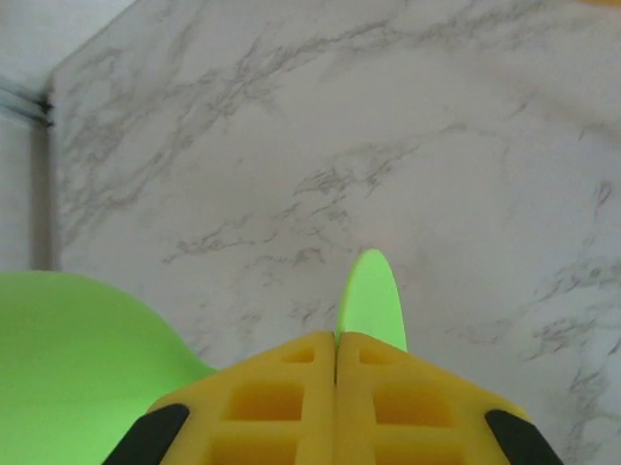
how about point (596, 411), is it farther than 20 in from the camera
no

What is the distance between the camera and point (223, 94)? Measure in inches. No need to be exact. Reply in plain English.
Somewhere near 17 in.

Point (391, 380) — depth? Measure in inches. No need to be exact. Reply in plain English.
The camera is 3 in from point (391, 380).

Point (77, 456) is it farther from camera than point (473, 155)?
no

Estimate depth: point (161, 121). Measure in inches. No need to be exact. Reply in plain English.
Its depth is about 18 in.

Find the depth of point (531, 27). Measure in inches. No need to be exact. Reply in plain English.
11 in or so.

